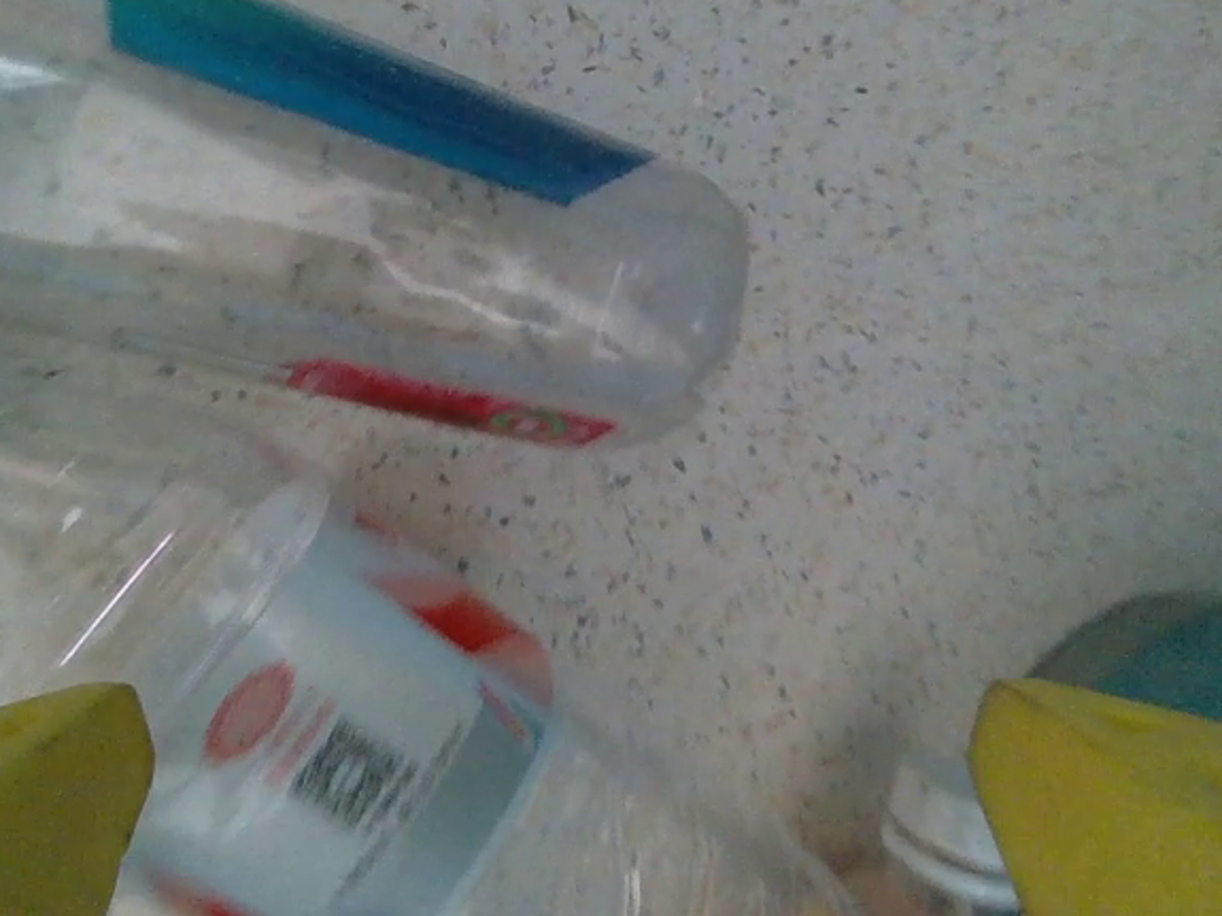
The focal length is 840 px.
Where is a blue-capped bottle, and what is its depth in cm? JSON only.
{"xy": [124, 149], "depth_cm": 10.7}
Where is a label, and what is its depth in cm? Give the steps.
Location: (445, 404)
Edges: (290, 371), (602, 437)
Span in the image = √((602 − 290)² + (437 − 371)²) = 319 px
Physical span ≈ 5.1 cm
Distance from the camera = focal length × physical span ÷ span in the image = 840 × 5.1 ÷ 319 = 13.4 cm
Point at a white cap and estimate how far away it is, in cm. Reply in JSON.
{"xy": [936, 832], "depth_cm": 17.9}
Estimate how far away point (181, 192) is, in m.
0.109
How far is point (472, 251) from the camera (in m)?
0.121
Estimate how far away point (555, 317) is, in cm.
12.7
